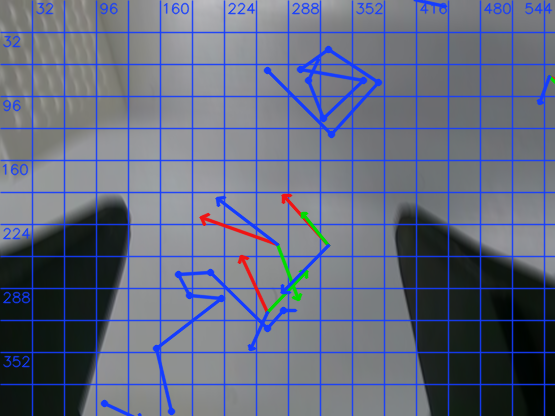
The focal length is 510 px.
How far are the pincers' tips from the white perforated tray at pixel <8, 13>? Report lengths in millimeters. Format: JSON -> {"result_mm": 136}
